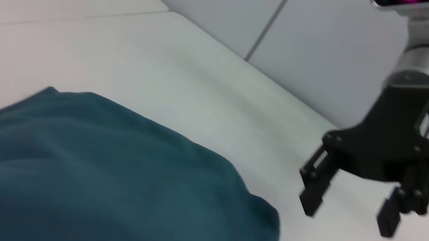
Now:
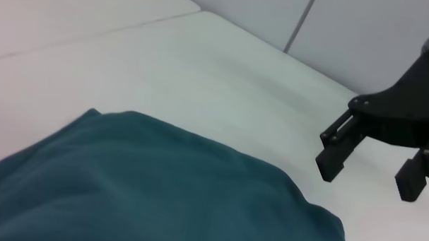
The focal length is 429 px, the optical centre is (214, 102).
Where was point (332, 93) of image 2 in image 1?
[285, 103]
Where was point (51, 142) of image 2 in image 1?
[7, 111]
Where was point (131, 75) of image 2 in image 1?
[93, 61]
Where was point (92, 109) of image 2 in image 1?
[50, 87]
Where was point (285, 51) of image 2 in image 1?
[247, 59]
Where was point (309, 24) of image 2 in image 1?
[270, 36]
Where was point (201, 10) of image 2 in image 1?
[169, 10]
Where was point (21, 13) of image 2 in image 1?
out of view
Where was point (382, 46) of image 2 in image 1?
[334, 65]
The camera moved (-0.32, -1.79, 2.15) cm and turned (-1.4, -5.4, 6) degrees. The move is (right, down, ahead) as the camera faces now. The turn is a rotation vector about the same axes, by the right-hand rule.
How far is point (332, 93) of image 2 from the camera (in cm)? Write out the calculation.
Same point in image 1: (285, 103)
Lens distortion: small
Corrected for the turn = (285, 103) rotated by (1.4, 5.4, -6) degrees = (326, 83)
Shift in y = 83 − 93 = -10 px
Pixels from centre = 83 − 102 = -19 px
Depth = (focal length × move down − pixels from centre × move ahead) / shift = (429 × (-1.79) − (-19) × 2.15) / (-10) = (-767.91 − (-40.85)) / (-10) = -727.06 / (-10) = 72.7 cm
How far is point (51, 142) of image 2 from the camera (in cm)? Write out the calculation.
Same point in image 1: (7, 111)
Lens distortion: small
Corrected for the turn = (7, 111) rotated by (1.4, 5.4, -6) degrees = (56, 119)
Shift in y = 119 − 142 = -23 px
Pixels from centre = 119 − 102 = 17 px
Depth = (focal length × move down − pixels from centre × move ahead) / shift = (429 × (-1.79) − 17 × 2.15) / (-23) = (-767.91 − 36.55) / (-23) = -804.46 / (-23) = 35.0 cm
